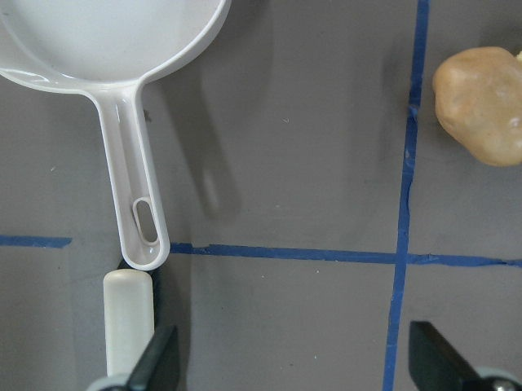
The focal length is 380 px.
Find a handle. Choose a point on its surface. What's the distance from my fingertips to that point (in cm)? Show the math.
Where the fingertips would meet: at (291, 334), depth ≈ 16.0 cm
Handle: at (133, 142), depth ≈ 26.5 cm
Ahead = object depth - fingertip depth = 26.5 - 16.0 = 10.5 cm
Right of the fingertips ≈ -10.4 cm
Down from the fingertips ≈ -9.6 cm
Straight-line distance = √(ahead² + right² + down²) = √(10.5² + (-10.4)² + (-9.6)²) = 17.6 cm
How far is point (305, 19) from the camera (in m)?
0.313
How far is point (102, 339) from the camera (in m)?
0.362
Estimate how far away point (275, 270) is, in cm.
34.7
